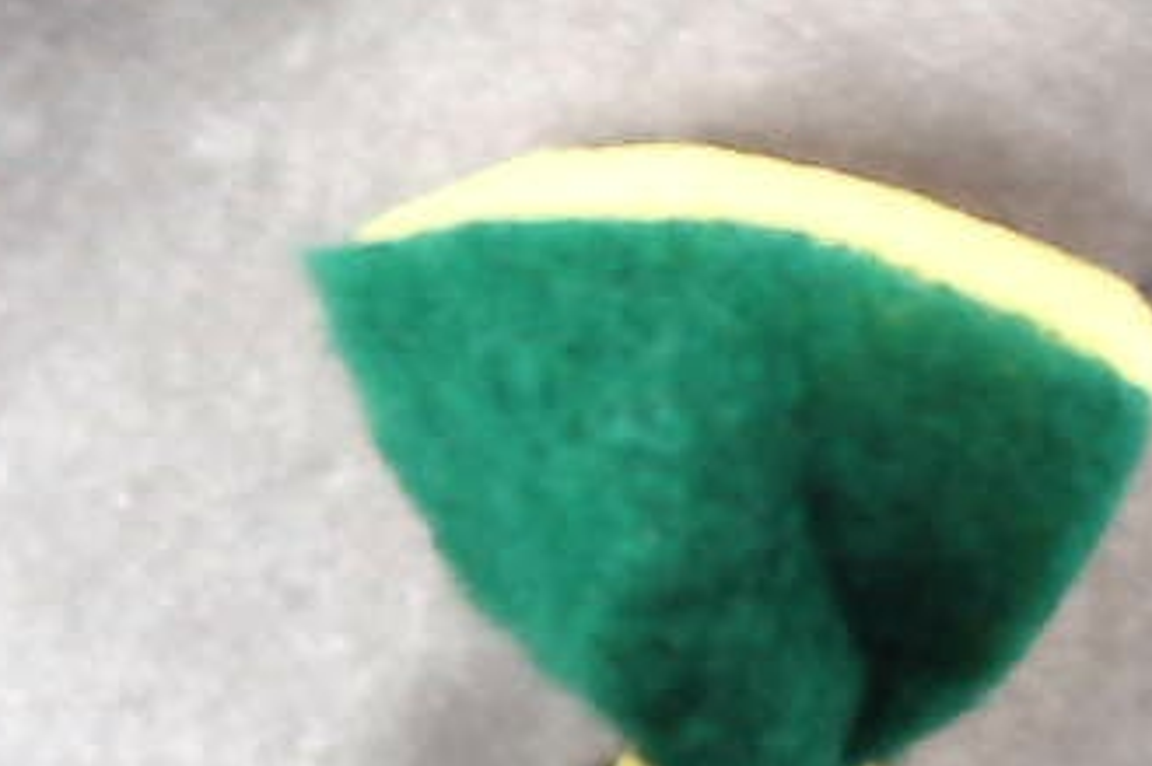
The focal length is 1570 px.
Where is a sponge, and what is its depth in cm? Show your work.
Pixel: (772, 438)
Edges: (590, 699), (1146, 433)
Apparent size = √((1146 - 590)² + (699 - 433)²) = 616 px
True size ≈ 5.2 cm
Distance from the camera = focal length · true size / apparent size = 1570 · 5.2 / 616 = 13.3 cm
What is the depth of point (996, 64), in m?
0.138
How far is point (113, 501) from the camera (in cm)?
14.8
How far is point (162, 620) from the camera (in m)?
0.149
